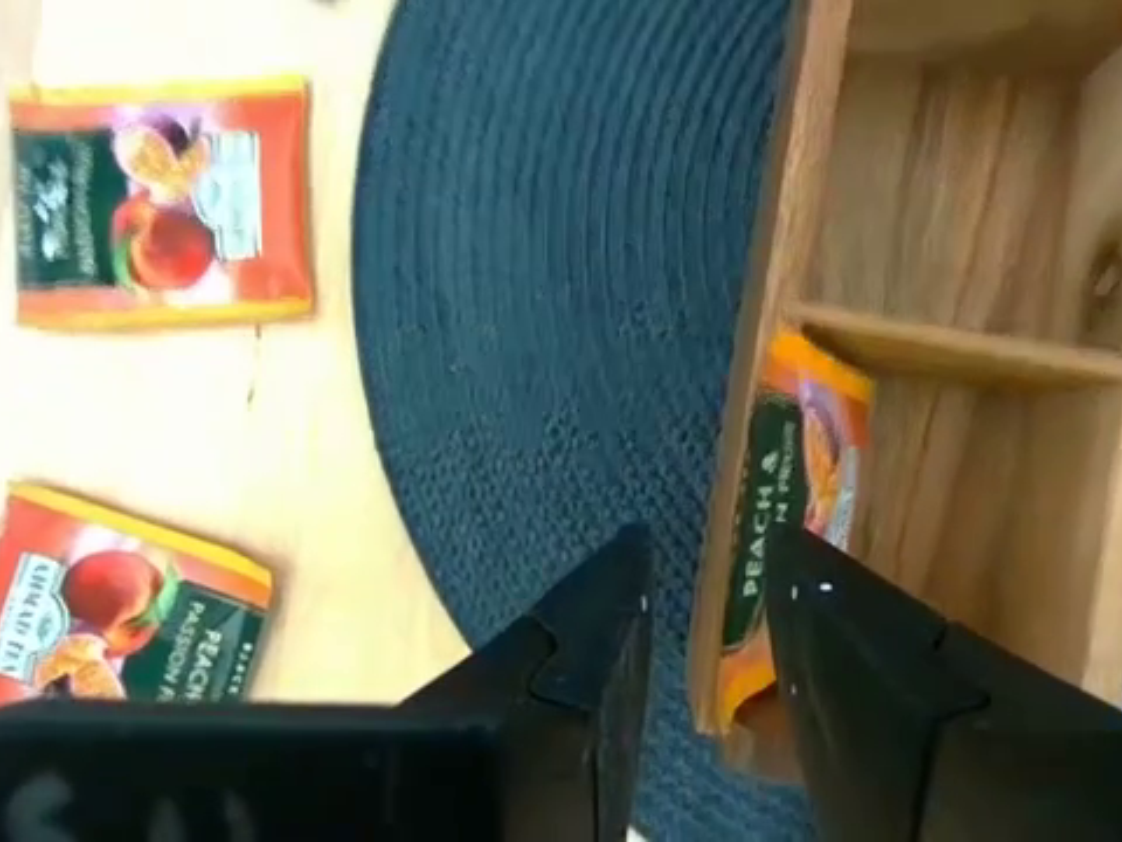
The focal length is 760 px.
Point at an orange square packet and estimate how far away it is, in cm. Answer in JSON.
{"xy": [162, 242], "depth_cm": 20.4}
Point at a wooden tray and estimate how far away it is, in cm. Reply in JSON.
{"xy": [978, 218], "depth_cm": 19.4}
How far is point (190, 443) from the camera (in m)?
0.202
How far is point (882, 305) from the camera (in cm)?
19.3
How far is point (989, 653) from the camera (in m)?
0.069
